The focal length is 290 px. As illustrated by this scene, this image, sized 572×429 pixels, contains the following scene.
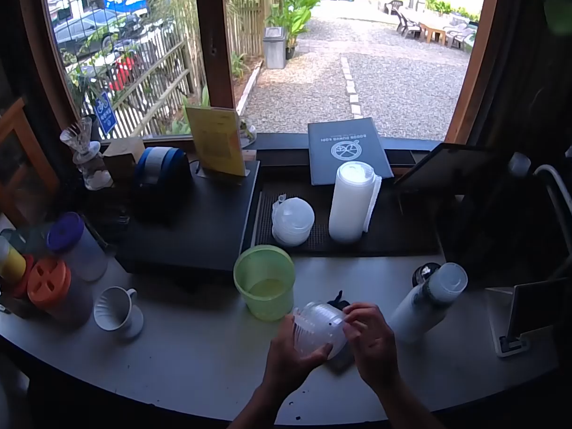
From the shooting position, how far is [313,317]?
1.354ft

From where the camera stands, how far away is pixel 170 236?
73.2 centimetres

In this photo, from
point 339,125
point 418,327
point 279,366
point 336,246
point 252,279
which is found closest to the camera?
point 279,366

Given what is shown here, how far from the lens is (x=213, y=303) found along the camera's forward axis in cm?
65.6

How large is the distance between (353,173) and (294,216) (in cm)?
16.9

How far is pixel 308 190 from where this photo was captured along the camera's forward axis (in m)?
0.798

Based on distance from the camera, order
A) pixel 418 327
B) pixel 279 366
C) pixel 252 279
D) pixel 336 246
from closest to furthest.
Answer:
pixel 279 366 → pixel 418 327 → pixel 252 279 → pixel 336 246

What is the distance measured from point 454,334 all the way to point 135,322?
76.7cm

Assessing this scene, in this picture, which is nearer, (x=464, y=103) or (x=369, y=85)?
(x=464, y=103)

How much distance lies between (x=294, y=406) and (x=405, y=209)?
0.620m

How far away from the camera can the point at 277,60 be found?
392.3cm

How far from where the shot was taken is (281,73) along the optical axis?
4.011 metres

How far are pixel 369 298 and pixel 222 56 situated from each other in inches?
29.49

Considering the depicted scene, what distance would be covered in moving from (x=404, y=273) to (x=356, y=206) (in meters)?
0.288

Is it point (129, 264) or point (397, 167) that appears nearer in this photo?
point (129, 264)

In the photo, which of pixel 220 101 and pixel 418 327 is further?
pixel 220 101

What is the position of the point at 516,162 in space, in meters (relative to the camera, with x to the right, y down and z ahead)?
(0.597, -0.128, 0.567)

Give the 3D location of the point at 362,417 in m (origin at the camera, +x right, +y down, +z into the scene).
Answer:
(0.145, 0.422, 0.474)

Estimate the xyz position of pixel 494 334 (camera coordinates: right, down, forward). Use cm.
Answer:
(50.7, 31.3, 53.8)

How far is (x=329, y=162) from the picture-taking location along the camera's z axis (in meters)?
0.857

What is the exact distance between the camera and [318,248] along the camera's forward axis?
2.617ft

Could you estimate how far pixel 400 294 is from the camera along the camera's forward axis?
26.68 inches

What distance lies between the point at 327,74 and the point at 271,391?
4.266 m
